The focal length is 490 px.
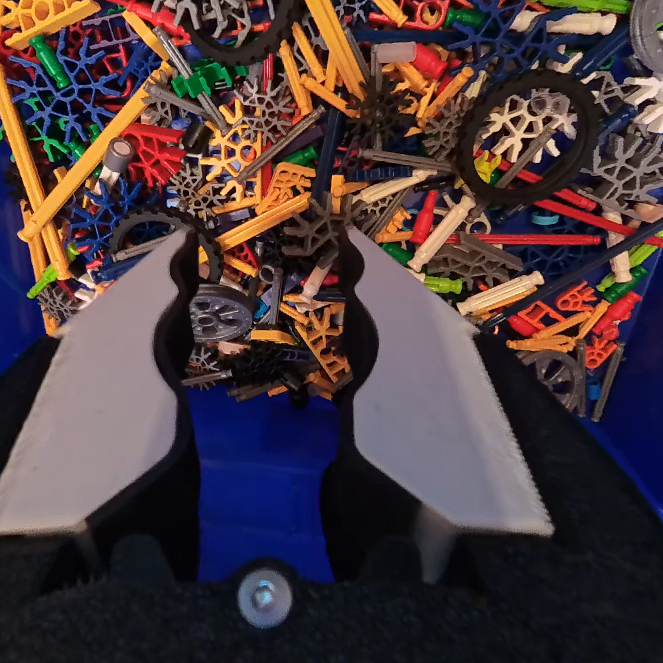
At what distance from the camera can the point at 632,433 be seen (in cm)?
22.3

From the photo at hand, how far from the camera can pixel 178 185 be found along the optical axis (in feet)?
0.578

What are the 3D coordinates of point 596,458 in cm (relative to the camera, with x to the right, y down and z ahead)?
(3.6, 1.7, 7.8)

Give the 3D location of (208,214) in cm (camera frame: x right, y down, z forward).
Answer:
(-5.0, -4.8, 18.2)

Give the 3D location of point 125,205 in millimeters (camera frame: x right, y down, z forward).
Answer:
(-81, -50, 174)

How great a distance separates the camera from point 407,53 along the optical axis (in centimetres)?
15.1

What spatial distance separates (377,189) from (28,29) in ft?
0.440

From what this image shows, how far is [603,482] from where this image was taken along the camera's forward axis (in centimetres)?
7.5

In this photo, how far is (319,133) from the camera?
0.166 m

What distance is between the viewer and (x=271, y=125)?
0.532 ft

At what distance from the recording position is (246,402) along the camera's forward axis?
225 millimetres

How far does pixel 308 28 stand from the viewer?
0.499 ft

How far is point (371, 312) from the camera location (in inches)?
3.97
